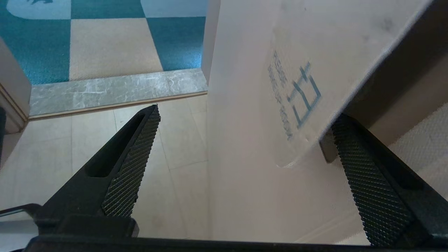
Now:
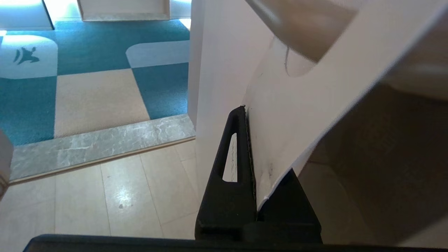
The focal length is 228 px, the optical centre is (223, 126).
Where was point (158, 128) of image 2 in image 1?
[170, 80]
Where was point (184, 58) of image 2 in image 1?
[201, 11]
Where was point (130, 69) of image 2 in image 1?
[144, 18]
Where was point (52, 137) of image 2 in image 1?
[68, 79]
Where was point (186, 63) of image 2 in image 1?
[203, 17]
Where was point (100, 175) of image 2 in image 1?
[113, 120]
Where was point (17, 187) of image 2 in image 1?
[37, 123]
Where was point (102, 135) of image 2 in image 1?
[115, 82]
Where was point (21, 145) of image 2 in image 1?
[38, 84]
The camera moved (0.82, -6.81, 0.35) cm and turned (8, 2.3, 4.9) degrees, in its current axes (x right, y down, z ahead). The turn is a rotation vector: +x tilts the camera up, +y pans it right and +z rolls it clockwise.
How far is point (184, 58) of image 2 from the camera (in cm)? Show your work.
Same point in image 1: (201, 11)
Lens distortion: small
With the camera's turn undone = (201, 11) rotated by (-8, -2.3, -4.9) degrees = (185, 51)
Disparity in y = 51 − 58 = -7 px, too small to triangulate
Estimated depth ≈ 206.0 cm
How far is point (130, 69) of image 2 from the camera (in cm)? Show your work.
Same point in image 1: (144, 18)
Lens distortion: small
With the camera's turn undone = (144, 18) rotated by (-8, -2.3, -4.9) degrees = (131, 61)
Disparity in y = 61 − 69 = -8 px, too small to triangulate
Estimated depth ≈ 181.6 cm
